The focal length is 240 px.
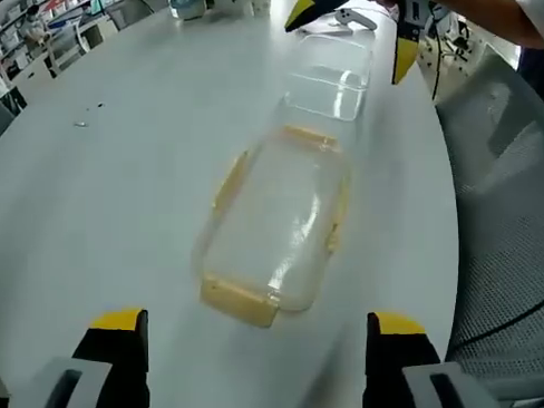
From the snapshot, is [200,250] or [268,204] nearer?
[200,250]

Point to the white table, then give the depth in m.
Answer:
(108, 185), 0.234 m

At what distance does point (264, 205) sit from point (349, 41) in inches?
19.73

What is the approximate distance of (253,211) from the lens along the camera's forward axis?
21.5cm

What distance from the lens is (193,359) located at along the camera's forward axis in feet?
0.487

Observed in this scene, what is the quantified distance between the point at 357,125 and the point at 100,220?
1.080ft

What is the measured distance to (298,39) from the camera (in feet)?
1.445

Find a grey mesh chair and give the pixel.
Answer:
(510, 206)

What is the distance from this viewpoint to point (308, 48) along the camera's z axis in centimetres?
41.1

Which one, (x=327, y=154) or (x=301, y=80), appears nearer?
(x=327, y=154)

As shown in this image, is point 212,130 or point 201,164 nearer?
point 201,164

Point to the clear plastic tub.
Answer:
(329, 79)

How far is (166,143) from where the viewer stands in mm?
264

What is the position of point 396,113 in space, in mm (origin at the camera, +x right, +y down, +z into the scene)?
(189, -136, 301)

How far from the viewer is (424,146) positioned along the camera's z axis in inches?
10.55

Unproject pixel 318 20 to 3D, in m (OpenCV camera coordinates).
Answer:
(0.148, -0.554, 0.545)

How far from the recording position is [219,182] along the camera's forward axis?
23.2 centimetres

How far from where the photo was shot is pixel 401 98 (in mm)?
324

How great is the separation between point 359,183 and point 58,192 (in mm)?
393

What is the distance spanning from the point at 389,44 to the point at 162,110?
602 millimetres
